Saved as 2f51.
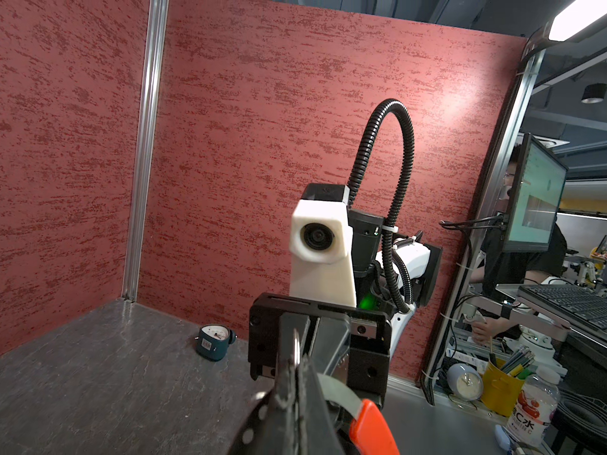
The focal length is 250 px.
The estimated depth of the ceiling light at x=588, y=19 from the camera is 0.43 m.
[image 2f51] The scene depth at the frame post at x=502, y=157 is 0.67 m.
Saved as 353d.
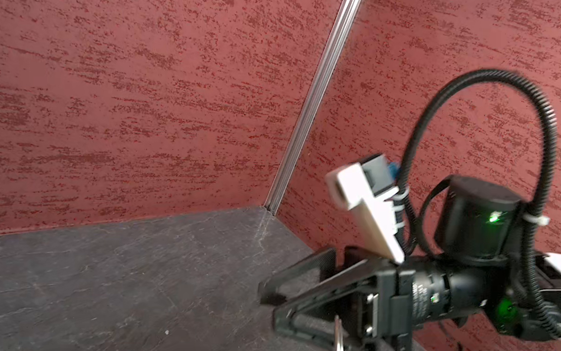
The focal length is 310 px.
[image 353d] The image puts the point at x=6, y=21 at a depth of 0.49 m.
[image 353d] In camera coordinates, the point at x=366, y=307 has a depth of 0.21 m.
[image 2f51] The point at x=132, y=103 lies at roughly 0.76 m from the camera.
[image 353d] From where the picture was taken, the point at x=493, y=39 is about 0.64 m away.
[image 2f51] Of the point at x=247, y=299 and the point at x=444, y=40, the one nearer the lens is the point at x=444, y=40.
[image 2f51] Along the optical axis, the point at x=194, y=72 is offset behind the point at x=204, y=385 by 0.18 m.
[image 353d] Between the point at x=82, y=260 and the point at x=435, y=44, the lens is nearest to the point at x=82, y=260.
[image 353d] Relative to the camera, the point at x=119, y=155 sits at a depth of 0.67 m.
